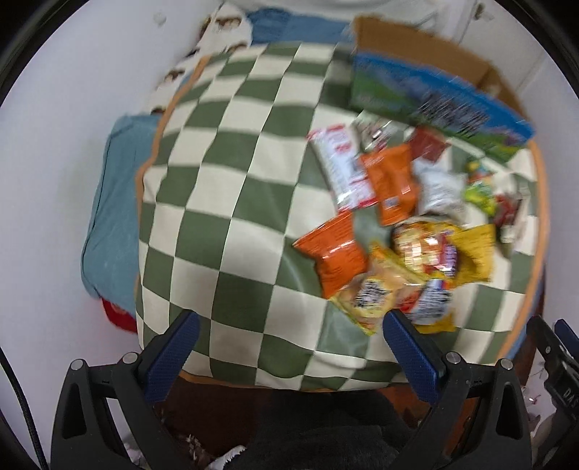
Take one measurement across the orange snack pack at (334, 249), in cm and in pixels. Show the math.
True size ≈ 8.0 cm
Endpoints: (320, 226), (351, 278)
Size in pixels = √((351 - 320)² + (278 - 226)²) = 61 px
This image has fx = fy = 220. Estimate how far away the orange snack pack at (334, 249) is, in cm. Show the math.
Depth = focal length · true size / size in pixels = 220 · 8.0 / 61 = 28.9 cm
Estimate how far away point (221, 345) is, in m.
0.311
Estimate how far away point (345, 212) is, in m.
0.285
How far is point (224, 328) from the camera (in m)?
0.305
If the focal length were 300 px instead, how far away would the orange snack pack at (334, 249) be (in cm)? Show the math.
Depth = focal length · true size / size in pixels = 300 · 8.0 / 61 = 39.3 cm
